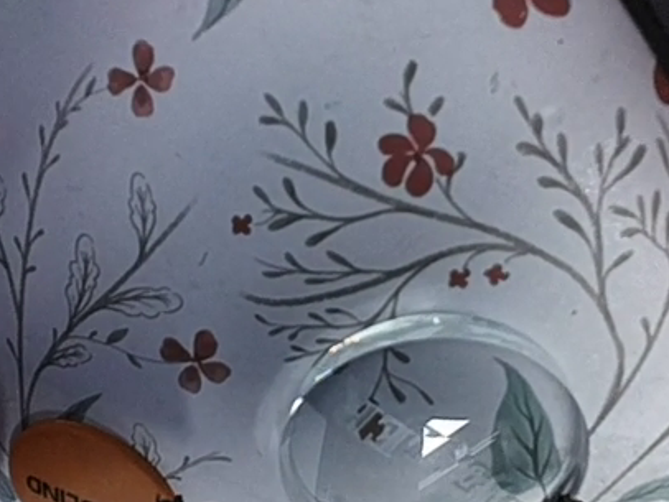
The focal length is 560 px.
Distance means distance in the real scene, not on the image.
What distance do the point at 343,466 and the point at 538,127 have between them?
7.7 cm

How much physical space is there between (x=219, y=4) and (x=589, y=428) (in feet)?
0.349

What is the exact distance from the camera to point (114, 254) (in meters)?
0.103

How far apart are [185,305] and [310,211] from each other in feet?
0.101

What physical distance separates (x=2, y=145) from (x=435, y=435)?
0.343 feet

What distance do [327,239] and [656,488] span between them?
0.308ft

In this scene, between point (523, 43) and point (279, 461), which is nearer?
point (523, 43)

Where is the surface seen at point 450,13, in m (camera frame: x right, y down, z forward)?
(0.018, -0.038, 0.083)

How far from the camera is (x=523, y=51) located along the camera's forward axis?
83 millimetres

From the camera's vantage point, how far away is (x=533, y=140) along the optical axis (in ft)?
0.286

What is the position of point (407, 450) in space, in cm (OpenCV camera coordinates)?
(1.4, 4.0, 10.8)

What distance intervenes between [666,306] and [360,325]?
0.058 meters

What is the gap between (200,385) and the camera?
0.359 ft

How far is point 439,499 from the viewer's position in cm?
11.1

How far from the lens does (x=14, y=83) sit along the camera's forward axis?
9.4cm

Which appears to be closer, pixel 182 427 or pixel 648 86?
pixel 648 86

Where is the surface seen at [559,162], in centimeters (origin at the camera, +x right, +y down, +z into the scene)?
(3.7, -1.5, 8.8)

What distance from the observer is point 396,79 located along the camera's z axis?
87 millimetres

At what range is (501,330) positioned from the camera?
0.322ft

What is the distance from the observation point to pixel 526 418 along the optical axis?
0.338 feet

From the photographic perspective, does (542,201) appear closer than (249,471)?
Yes
